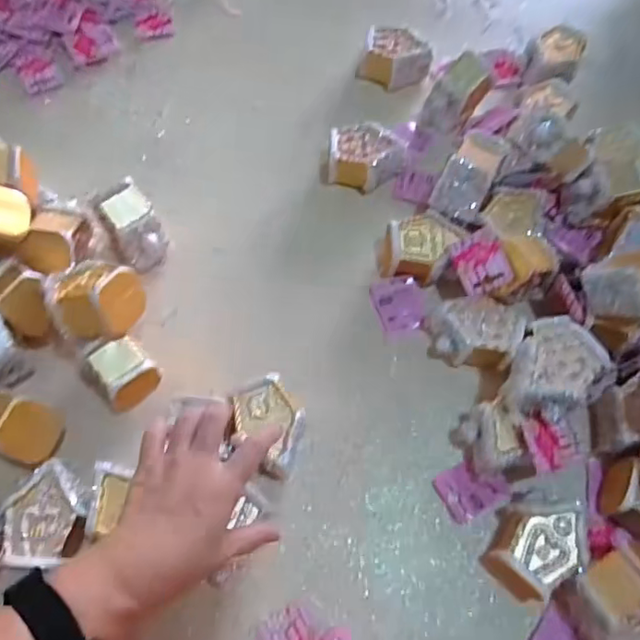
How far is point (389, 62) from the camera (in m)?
0.685
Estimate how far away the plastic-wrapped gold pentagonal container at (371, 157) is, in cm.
64.3
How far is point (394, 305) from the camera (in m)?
0.589
